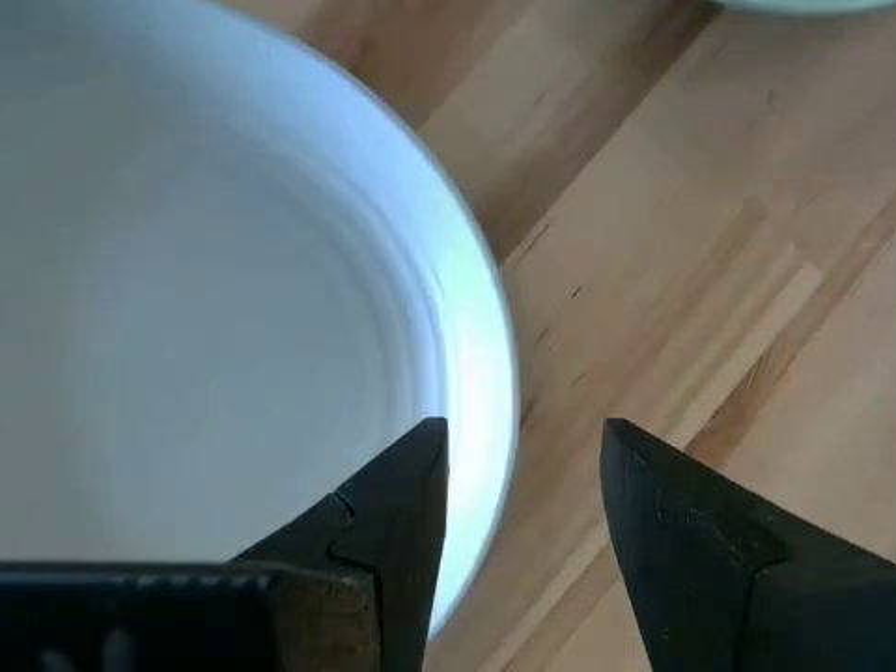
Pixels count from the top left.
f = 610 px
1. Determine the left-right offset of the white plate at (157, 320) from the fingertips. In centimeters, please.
9.7 centimeters left.
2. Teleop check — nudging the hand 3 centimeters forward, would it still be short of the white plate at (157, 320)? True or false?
True.
